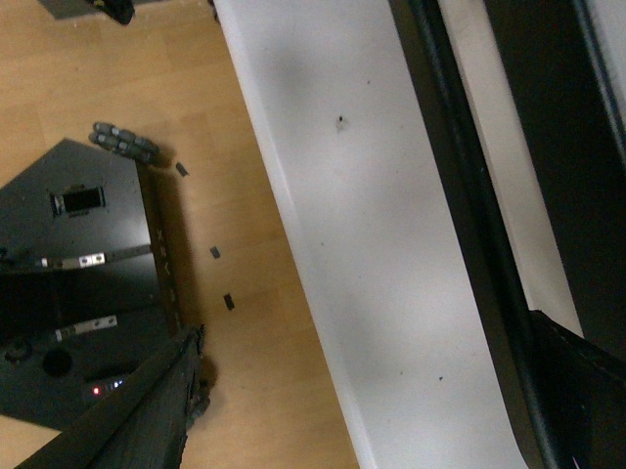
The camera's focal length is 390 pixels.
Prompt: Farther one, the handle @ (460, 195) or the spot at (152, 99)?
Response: The spot at (152, 99)

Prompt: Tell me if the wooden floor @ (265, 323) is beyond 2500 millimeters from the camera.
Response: No

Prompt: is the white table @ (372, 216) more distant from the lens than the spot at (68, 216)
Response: No

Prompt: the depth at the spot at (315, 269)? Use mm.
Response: Approx. 254 millimeters

